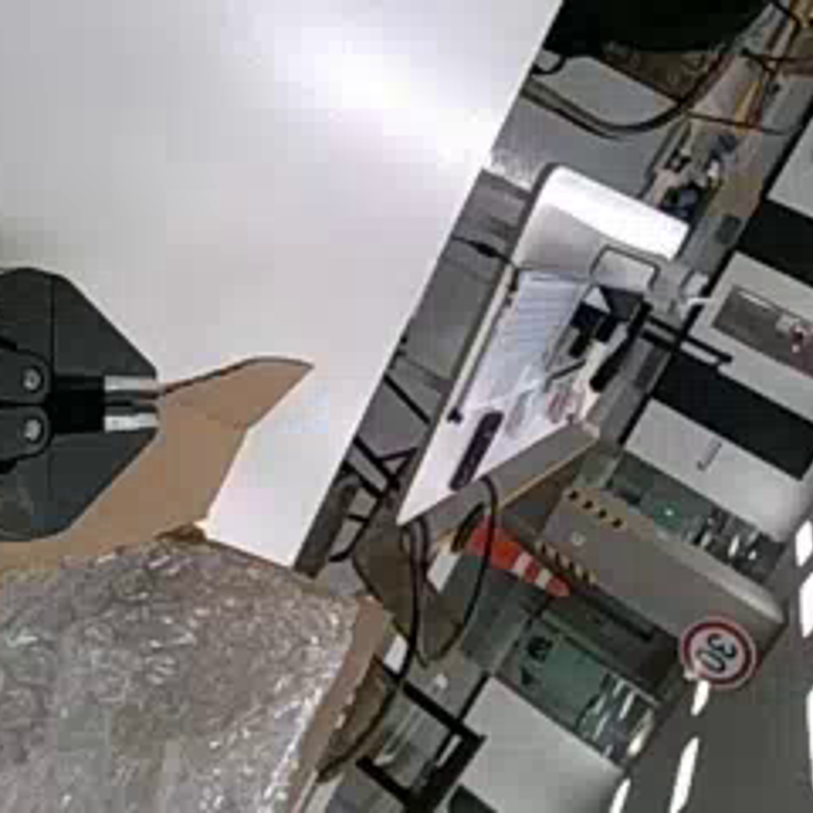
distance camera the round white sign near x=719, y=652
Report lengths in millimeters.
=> Approx. 4643 mm
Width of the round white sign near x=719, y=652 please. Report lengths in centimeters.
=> Approx. 44.1 cm
